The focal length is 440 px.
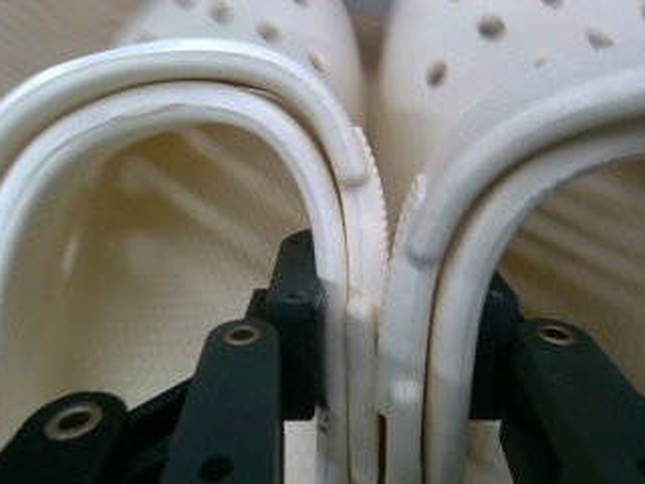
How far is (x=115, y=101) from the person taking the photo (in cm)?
10.1

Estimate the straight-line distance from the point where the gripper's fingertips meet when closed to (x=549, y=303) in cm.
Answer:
10.8

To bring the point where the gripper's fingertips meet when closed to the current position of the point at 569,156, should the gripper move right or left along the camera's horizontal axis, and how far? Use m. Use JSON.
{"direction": "right", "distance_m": 0.026}

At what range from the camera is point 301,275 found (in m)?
0.089

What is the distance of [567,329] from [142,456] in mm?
70

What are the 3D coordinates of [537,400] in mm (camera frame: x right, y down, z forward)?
(31, 23, 61)

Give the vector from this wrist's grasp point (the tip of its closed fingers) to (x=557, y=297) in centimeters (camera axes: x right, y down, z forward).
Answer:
(8.6, 1.5, 6.8)

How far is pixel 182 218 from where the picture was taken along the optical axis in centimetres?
20.4

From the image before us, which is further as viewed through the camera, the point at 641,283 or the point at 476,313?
the point at 641,283

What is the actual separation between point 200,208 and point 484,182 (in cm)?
15.8

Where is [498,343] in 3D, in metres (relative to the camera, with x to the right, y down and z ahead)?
(0.031, 0.018, 0.076)

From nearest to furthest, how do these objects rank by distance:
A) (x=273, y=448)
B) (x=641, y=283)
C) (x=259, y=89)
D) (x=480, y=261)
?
1. (x=273, y=448)
2. (x=480, y=261)
3. (x=259, y=89)
4. (x=641, y=283)

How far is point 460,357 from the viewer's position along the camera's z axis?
0.245 ft

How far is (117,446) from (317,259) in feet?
0.162

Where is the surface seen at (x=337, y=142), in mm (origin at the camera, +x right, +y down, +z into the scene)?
(3, -21, 94)

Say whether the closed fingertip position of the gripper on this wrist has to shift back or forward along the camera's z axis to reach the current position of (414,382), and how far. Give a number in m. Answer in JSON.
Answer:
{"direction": "back", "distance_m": 0.034}

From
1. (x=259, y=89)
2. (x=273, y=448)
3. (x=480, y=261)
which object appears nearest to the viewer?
(x=273, y=448)

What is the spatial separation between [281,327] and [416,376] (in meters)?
0.026

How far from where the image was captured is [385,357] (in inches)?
3.11

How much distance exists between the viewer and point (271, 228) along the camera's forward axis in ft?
0.654

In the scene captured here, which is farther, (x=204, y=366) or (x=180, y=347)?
(x=180, y=347)

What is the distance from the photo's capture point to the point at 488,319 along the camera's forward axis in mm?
75

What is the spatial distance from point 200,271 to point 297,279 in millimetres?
123

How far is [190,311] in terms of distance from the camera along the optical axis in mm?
195

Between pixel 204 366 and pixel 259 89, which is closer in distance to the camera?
pixel 204 366

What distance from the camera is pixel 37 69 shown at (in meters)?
0.279
